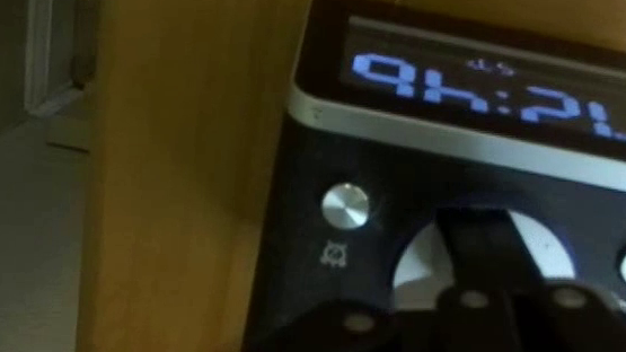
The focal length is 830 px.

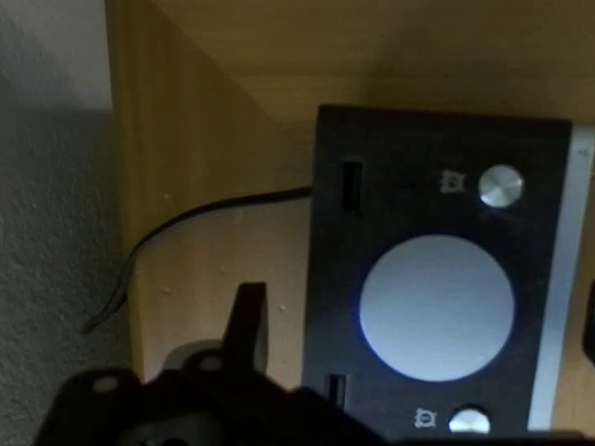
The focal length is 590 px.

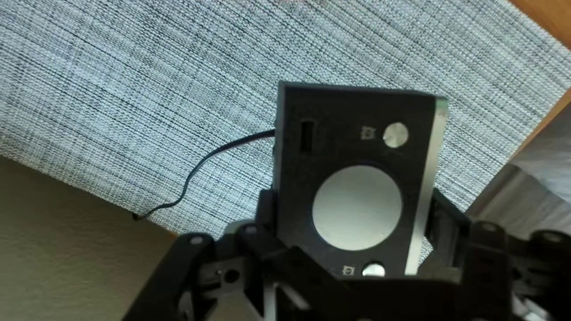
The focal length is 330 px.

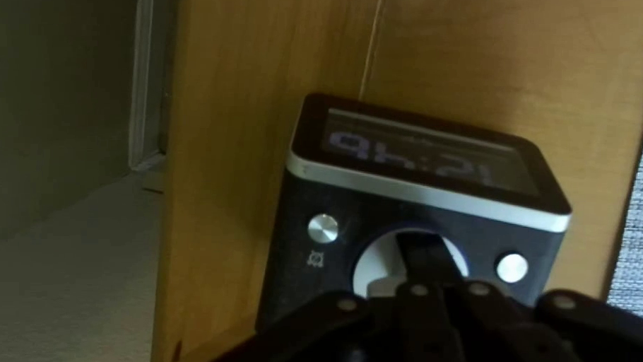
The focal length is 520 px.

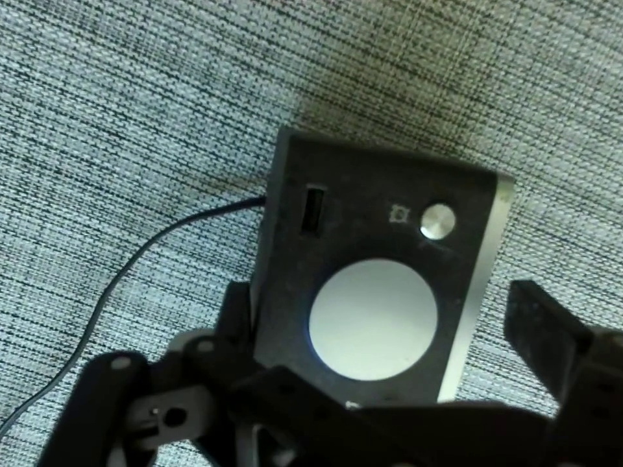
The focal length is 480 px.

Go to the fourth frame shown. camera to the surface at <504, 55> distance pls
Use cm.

about 21.9 centimeters

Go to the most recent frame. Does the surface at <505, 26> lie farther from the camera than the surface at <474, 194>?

yes

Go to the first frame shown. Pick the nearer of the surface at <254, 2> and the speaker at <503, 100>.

the speaker at <503, 100>

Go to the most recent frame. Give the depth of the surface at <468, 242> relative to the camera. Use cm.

about 14.3 centimeters

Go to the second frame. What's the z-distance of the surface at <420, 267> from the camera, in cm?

about 14.9 centimeters

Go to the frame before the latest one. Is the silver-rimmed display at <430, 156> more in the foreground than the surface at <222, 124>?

yes

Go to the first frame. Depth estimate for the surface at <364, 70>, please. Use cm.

about 18.4 centimeters

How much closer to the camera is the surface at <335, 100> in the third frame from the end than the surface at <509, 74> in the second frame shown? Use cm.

7.2 centimeters

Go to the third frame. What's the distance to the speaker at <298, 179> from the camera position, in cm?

about 13.9 centimeters

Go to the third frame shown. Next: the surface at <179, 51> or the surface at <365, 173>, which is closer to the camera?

the surface at <365, 173>

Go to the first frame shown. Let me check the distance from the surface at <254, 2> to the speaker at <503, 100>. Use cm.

about 8.2 centimeters

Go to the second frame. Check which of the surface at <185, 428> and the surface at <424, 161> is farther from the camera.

the surface at <424, 161>

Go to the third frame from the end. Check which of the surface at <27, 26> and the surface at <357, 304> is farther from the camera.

the surface at <27, 26>

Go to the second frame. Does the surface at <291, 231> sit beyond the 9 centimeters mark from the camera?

yes

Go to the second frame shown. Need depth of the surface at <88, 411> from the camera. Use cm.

about 10.1 centimeters

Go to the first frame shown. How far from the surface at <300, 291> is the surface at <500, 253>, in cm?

about 5.3 centimeters

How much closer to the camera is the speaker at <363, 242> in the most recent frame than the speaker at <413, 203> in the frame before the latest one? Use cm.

2.6 centimeters

